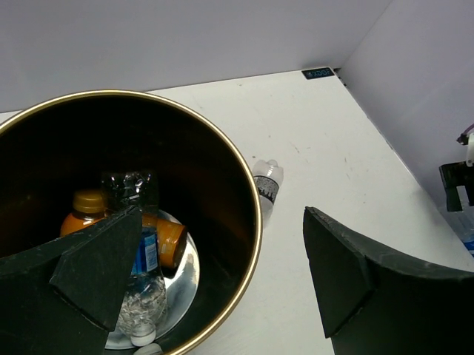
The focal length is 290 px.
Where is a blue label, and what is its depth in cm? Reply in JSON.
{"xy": [145, 262], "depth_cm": 34.1}
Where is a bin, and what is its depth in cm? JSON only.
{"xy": [58, 144], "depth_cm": 26.6}
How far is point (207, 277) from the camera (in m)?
0.43
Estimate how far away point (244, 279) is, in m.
0.21
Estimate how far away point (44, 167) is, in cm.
27.0
